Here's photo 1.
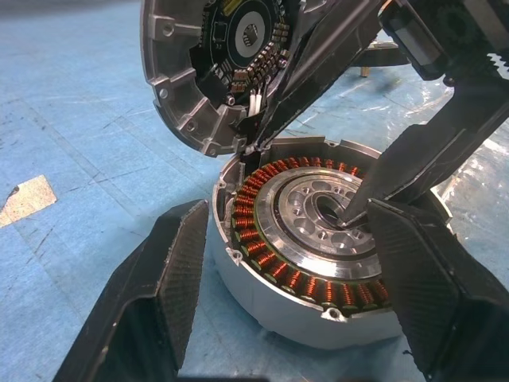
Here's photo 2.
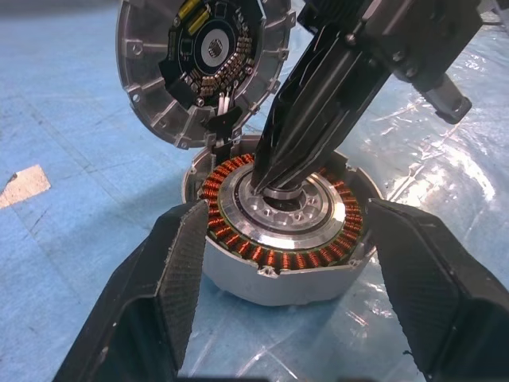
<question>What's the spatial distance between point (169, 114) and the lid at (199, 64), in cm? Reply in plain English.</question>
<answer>Approximately 2.5 cm.</answer>
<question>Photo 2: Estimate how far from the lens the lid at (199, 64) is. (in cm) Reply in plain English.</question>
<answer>Depth: 13.1 cm.</answer>
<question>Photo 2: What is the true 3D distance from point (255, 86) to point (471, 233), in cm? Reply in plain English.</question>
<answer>Roughly 15.2 cm.</answer>
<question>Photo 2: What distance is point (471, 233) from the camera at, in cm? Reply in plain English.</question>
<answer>Somewhere near 18.4 cm.</answer>
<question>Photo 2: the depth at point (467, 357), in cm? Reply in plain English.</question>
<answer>Around 6.2 cm.</answer>
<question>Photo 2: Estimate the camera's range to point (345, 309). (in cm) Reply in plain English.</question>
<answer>Roughly 13.9 cm.</answer>
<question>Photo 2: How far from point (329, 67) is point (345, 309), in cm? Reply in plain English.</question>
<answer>About 10.2 cm.</answer>
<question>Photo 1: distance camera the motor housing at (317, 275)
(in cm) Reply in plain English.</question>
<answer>Roughly 10.7 cm from the viewpoint.</answer>
